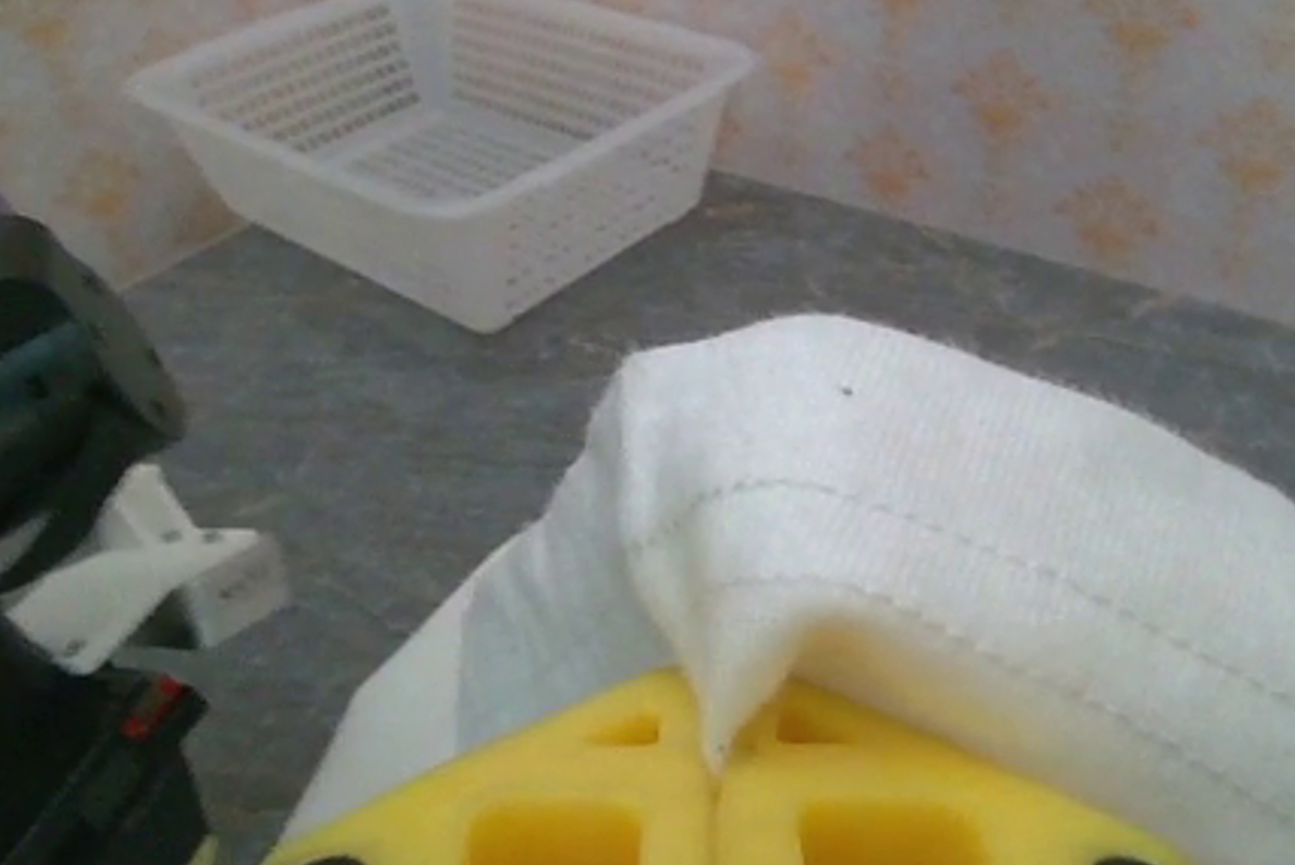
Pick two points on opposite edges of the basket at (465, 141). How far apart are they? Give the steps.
Real size ≈ 36.6 cm
Edges: (148, 67), (688, 208)
Size in pixels = √((688 - 148)² + (208 - 67)²) = 558 px
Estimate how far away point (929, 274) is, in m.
0.71
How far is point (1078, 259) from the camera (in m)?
0.71
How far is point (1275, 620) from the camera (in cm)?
7.9
